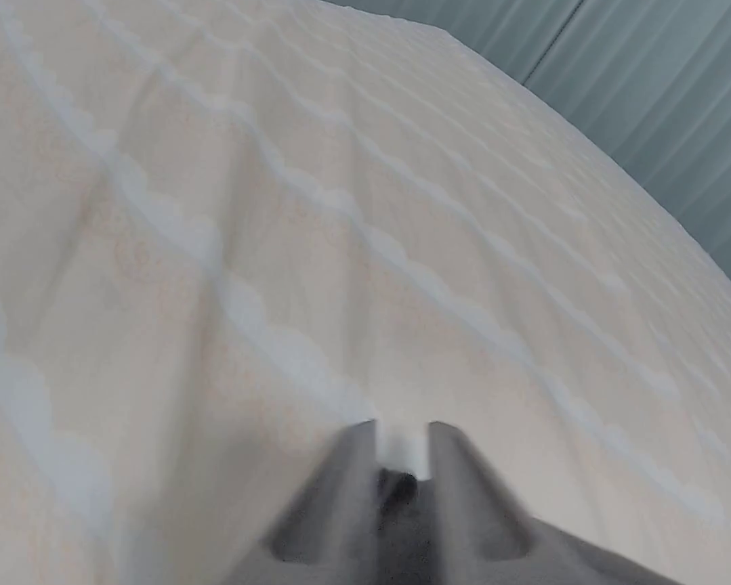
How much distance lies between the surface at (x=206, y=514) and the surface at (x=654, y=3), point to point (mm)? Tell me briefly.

~1442 mm

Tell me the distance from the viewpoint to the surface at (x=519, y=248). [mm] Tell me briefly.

Depth: 221 mm.

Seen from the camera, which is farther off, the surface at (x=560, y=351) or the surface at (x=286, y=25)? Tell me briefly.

I think the surface at (x=286, y=25).

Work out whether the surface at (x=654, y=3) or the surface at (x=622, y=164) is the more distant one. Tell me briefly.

The surface at (x=622, y=164) is more distant.

